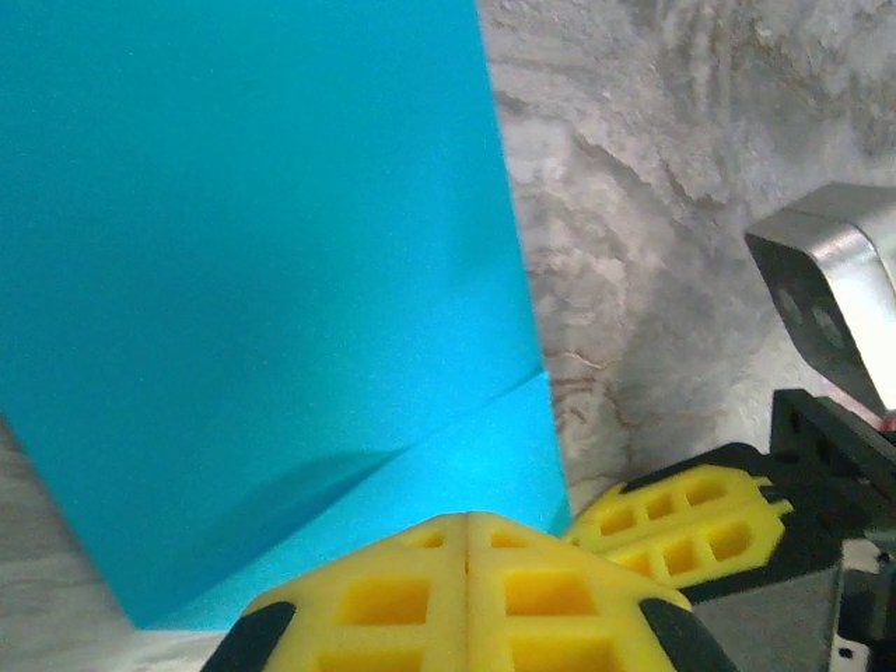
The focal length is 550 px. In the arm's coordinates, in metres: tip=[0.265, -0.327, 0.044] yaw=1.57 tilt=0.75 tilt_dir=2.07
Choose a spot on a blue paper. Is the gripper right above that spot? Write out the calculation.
Blue paper: at (269, 339)
Where the gripper would land: (377, 492)
Offset right in the image: about -0.021 m
Offset up in the image: about 0.034 m
Image right, in the arm's axes = (cos(yaw), sin(yaw)) = (cos(1.57), sin(1.57)) = (0.001, 1.000)
Image up, in the arm's axes = (-sin(yaw), cos(yaw)) = (-1.000, 0.001)
Move = offset right * image right + offset up * image up = -0.021 * (0.001, 1.000) + 0.034 * (-1.000, 0.001) = (-0.034, -0.021) m
New position = tip + move = (0.265, -0.327) + (-0.034, -0.021) = (0.231, -0.348) m
Length of the move = sqrt((-0.034)^2 + (-0.021)^2) = 0.040 m
Lined up (within 0.02 m)? 0.040 >= 0.02, so no
